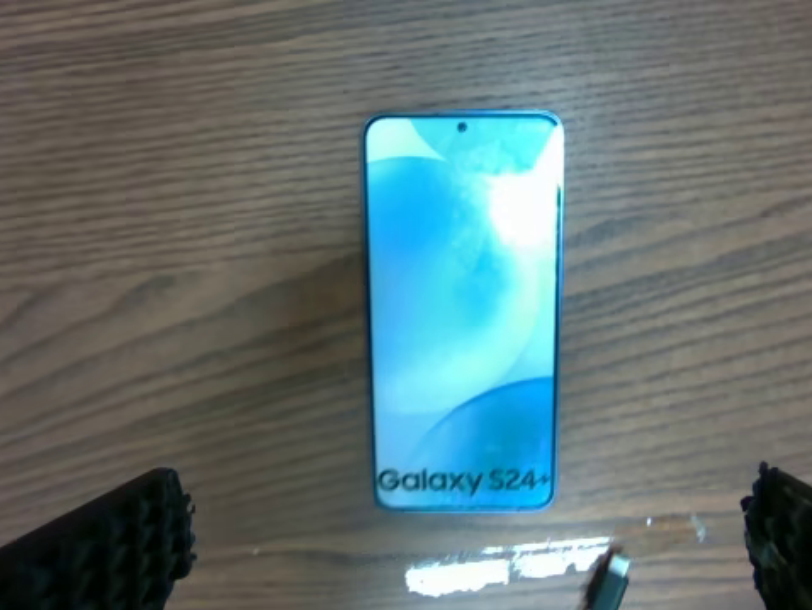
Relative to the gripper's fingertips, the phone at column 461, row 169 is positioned 0.1 inches to the right, 1.1 inches up and 5.4 inches forward.
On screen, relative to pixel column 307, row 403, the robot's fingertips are lower.
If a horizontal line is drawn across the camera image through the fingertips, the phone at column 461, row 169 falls above it.
